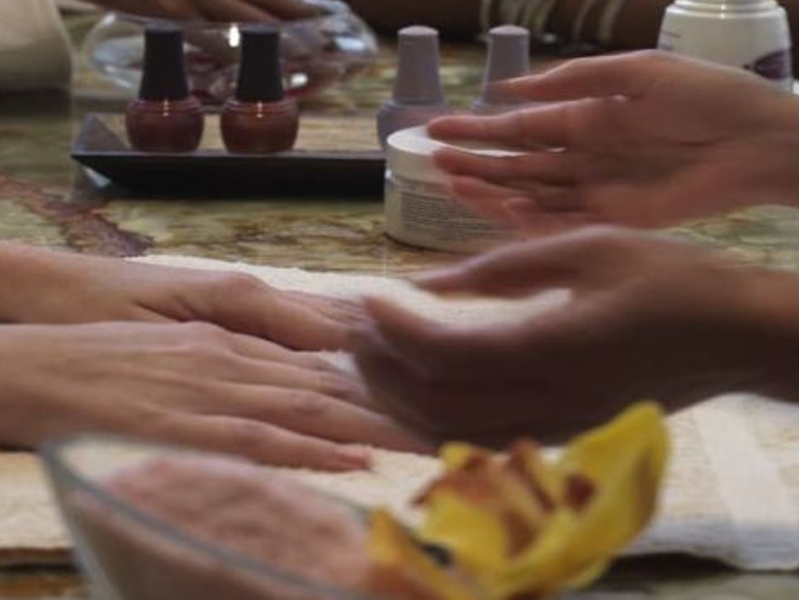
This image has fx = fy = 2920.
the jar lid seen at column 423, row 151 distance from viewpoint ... 1.62 m
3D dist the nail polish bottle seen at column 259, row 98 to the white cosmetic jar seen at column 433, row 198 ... 0.16 m
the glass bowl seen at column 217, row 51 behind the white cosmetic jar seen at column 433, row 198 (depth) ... 0.28 m
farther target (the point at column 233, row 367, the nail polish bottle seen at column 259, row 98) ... the nail polish bottle seen at column 259, row 98
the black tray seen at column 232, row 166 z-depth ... 1.72 m
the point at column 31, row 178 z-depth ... 1.77 m
